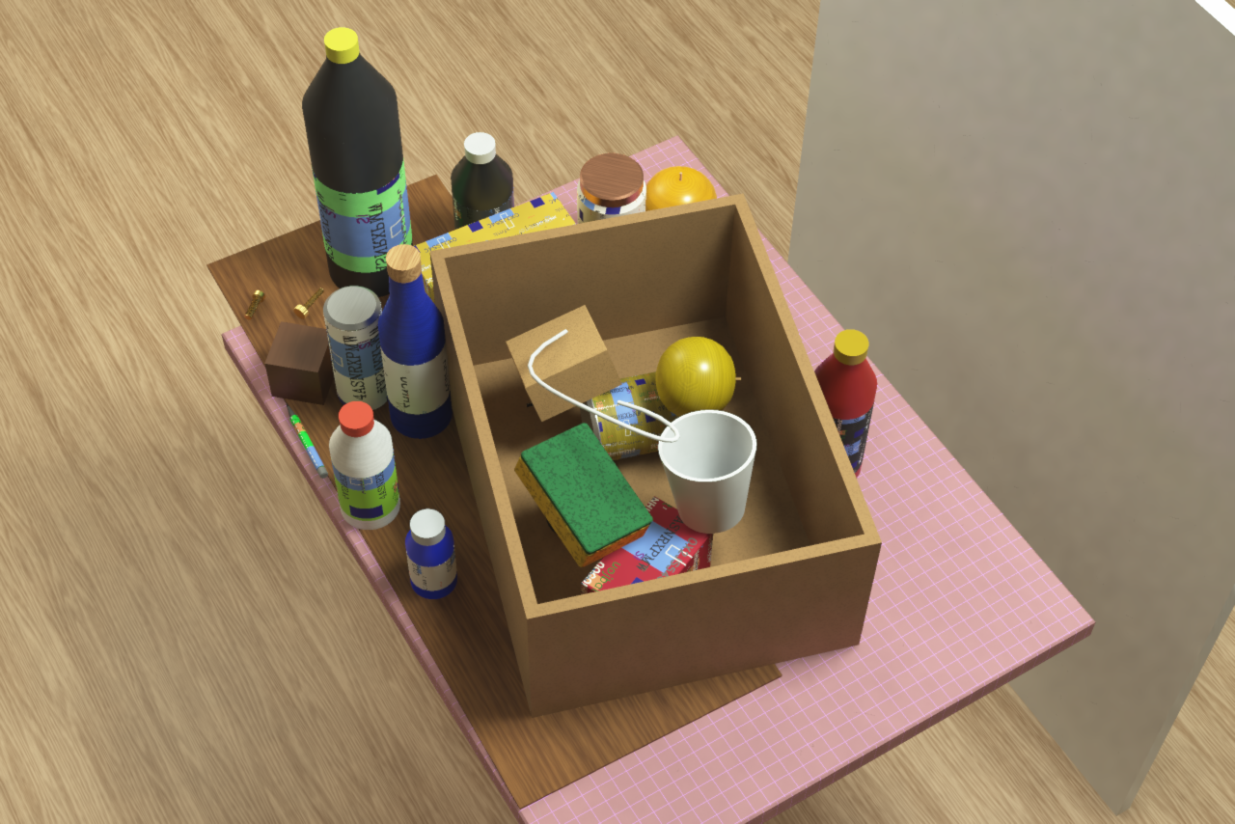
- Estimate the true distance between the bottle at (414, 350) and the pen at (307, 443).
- The distance is about 0.6 ft.
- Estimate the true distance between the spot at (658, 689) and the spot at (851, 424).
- The distance is about 1.0 ft.
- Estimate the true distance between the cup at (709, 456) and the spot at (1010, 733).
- The distance is about 2.7 ft.
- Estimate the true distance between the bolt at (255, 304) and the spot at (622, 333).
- The distance is about 1.2 ft.
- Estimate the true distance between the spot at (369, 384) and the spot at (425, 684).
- The distance is about 2.1 ft.
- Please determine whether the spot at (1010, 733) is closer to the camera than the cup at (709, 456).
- no
